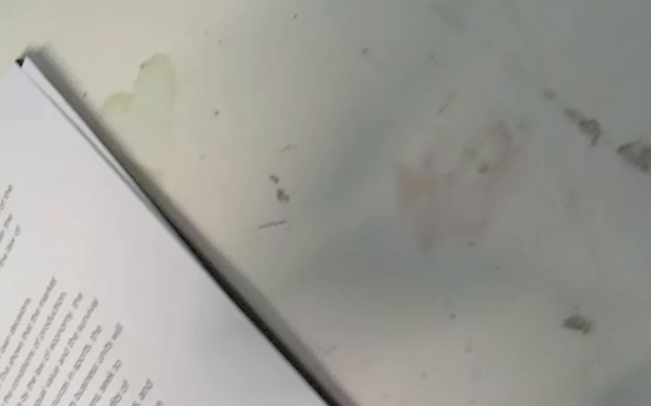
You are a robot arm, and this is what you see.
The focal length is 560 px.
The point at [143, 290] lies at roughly 0.165 meters from the camera.
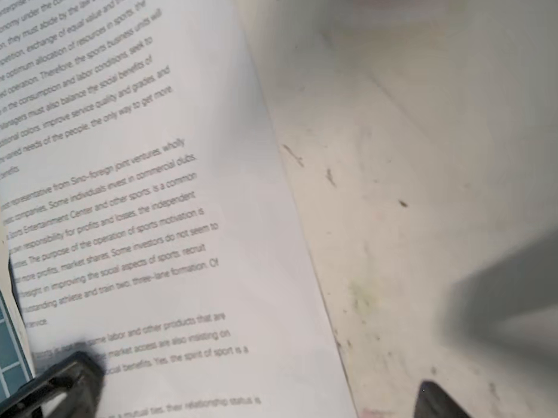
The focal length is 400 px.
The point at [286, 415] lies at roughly 0.148 meters from the camera.
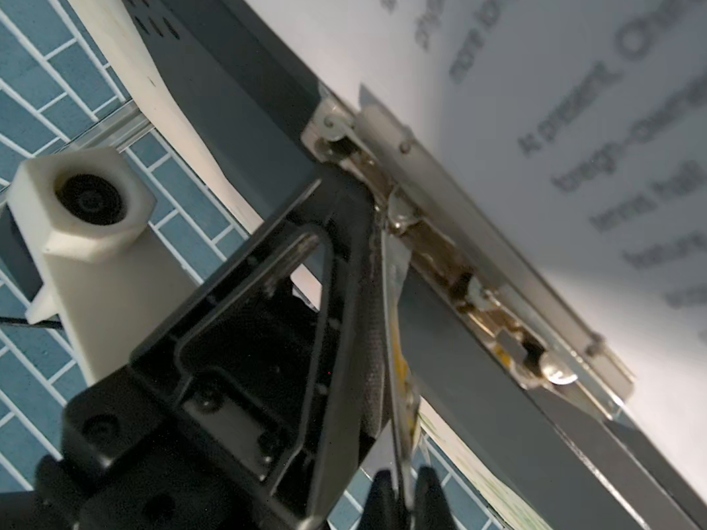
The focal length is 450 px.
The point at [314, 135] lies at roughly 0.103 meters from the camera.
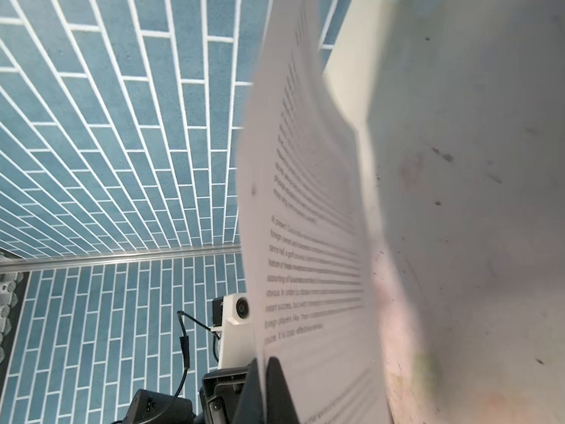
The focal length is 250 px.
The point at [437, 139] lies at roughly 0.211 meters from the camera.
